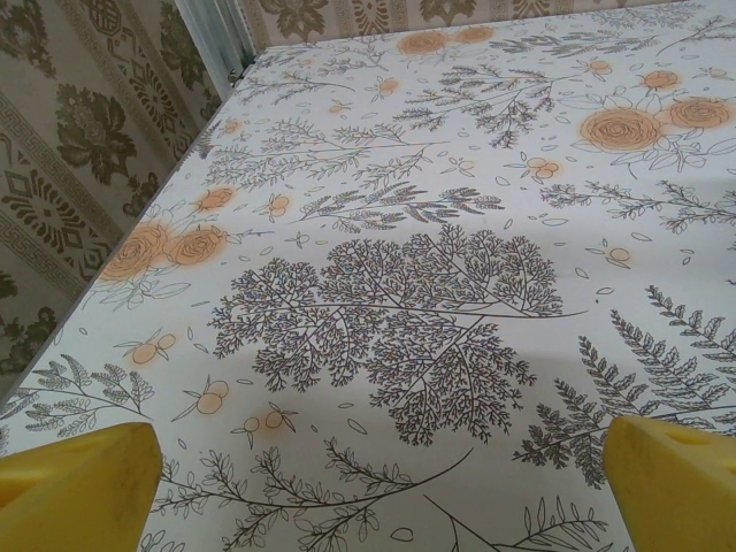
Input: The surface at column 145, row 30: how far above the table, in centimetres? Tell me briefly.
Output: It's 5 cm up.
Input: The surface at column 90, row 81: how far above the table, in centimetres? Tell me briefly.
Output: It's 4 cm up.
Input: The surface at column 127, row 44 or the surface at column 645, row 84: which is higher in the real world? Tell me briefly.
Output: The surface at column 127, row 44 is higher.
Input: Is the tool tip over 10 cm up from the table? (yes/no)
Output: no
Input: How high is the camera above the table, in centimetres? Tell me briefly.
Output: It's 16 cm up.
